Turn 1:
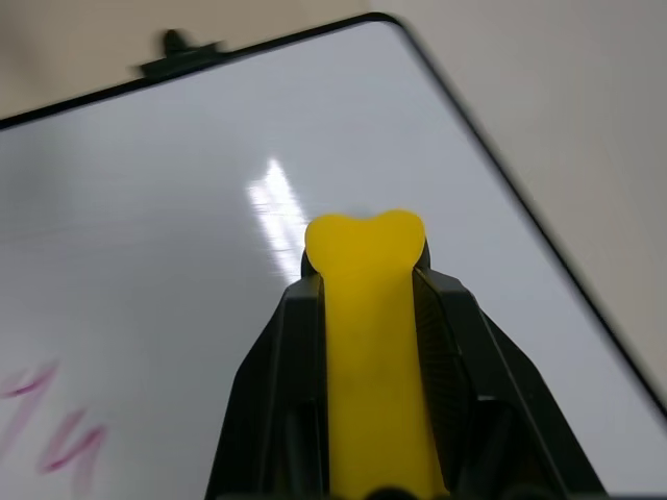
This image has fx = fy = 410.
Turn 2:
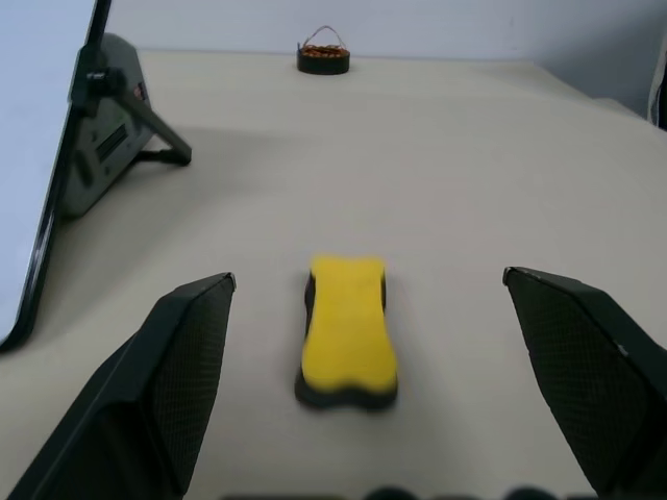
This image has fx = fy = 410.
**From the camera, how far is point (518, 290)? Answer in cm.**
9.8 centimeters or so.

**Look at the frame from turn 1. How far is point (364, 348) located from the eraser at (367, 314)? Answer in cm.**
My estimate is 0.8 centimeters.

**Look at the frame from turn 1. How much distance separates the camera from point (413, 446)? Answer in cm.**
Roughly 8.0 centimeters from the viewpoint.

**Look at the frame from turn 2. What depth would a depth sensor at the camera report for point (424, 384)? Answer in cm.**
Estimated at 15.8 centimeters.

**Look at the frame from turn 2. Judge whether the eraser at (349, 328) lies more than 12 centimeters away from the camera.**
yes

